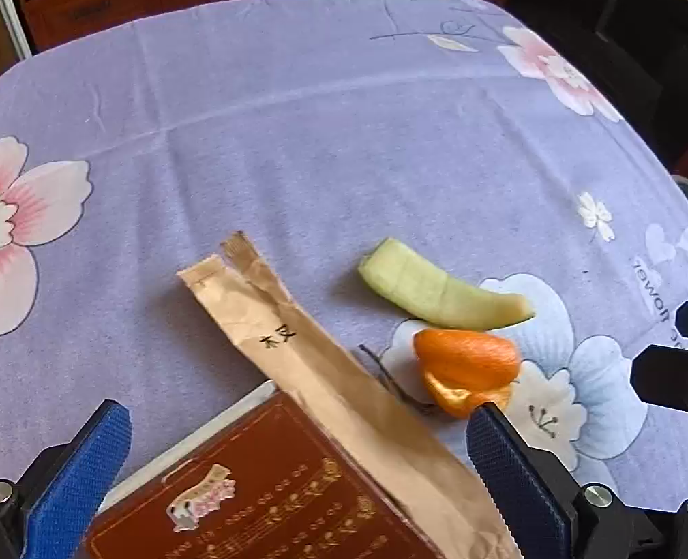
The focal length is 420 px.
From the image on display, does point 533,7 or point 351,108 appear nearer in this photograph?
point 351,108

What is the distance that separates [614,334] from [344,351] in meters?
0.167

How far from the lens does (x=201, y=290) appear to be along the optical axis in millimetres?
173

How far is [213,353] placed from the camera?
17.5 cm

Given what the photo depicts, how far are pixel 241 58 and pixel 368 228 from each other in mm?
182

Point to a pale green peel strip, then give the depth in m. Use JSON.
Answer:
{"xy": [438, 292], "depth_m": 0.200}

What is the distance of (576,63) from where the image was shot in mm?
774

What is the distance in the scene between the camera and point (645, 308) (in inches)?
8.95

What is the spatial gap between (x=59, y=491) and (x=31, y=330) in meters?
0.139

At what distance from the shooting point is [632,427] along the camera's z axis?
0.609 ft

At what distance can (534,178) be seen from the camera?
0.264 meters

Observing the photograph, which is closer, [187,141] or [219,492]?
[219,492]

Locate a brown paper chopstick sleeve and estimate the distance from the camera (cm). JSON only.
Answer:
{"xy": [343, 395], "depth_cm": 17.1}

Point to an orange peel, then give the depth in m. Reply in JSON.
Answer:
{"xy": [466, 371], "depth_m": 0.169}

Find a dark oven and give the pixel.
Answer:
[636,6]

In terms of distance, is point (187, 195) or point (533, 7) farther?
point (533, 7)

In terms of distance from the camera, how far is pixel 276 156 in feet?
0.778

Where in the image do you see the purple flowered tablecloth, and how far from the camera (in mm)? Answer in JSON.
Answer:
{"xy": [309, 122], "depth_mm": 256}

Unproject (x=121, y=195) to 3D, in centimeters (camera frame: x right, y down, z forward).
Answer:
(-12.4, -4.9, 20.9)

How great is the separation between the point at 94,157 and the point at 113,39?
16.8cm

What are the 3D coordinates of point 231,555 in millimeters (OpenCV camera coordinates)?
(-36, 95, 117)

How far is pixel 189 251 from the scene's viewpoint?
19.8 centimetres
